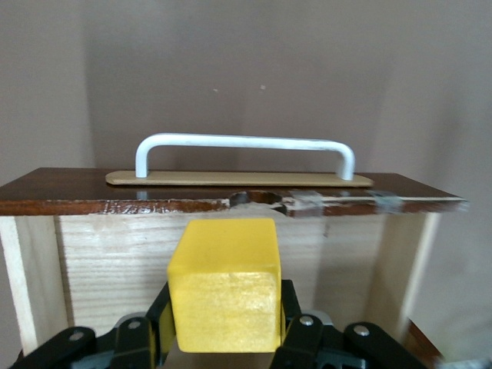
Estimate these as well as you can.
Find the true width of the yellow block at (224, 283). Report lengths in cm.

5.0 centimeters wide.

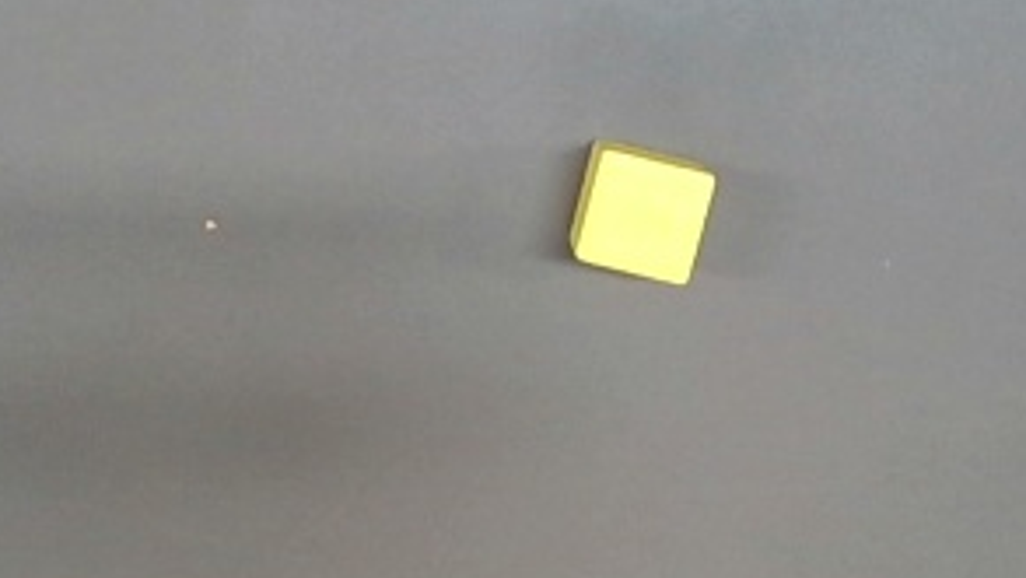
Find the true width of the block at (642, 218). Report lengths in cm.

5.8 centimeters wide.

